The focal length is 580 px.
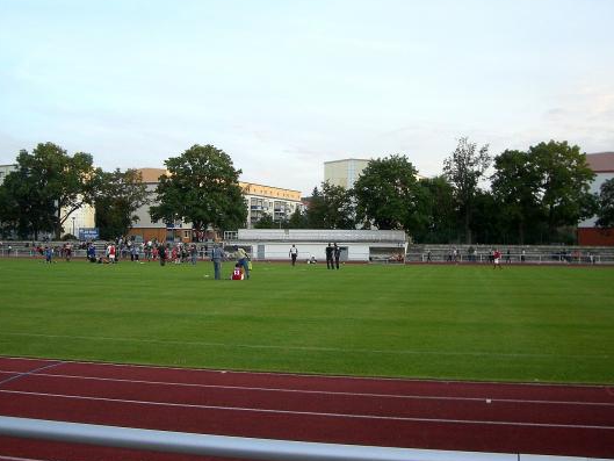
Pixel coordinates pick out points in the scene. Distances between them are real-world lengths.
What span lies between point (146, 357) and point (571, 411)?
27.0 ft

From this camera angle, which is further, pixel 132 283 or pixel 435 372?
pixel 132 283

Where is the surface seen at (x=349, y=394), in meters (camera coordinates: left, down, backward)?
(-0.70, 2.65, -9.38)

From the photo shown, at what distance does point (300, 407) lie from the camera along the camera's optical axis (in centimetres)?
871

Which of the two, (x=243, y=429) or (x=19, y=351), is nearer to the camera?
(x=243, y=429)

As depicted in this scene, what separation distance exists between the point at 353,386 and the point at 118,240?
6203 cm

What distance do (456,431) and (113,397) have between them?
5321mm

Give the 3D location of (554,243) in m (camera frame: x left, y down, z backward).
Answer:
(-32.66, 1.69, -75.78)

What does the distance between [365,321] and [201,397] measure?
26.9 ft

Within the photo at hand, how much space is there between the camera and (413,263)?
57.7 meters

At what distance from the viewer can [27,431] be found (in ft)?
7.65

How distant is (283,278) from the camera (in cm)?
3316

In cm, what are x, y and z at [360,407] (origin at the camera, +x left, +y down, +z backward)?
(-80, 263, -864)

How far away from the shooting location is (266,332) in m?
14.9

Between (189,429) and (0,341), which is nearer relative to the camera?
(189,429)

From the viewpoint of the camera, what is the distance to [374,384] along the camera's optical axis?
994cm

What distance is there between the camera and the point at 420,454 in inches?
79.0

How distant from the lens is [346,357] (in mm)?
12062

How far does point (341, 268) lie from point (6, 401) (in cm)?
3606

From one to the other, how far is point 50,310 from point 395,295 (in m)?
12.7

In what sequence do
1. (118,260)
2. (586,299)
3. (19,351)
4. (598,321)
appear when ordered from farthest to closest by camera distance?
(118,260) → (586,299) → (598,321) → (19,351)

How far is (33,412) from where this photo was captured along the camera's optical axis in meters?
8.60

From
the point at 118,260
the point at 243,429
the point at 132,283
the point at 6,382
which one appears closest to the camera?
the point at 243,429
